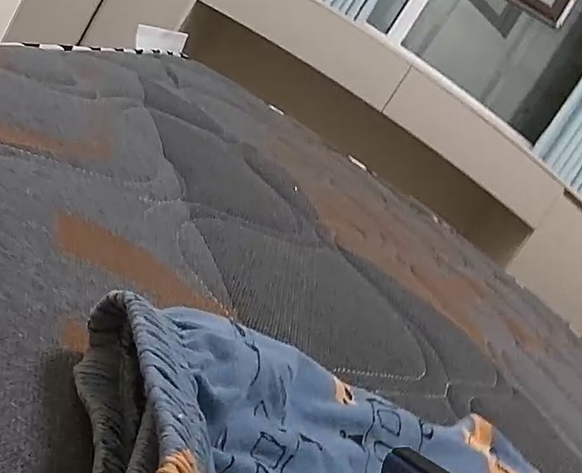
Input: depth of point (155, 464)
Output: 134 mm
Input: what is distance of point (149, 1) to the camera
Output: 1912 mm
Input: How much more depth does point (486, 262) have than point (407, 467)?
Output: 1313 mm
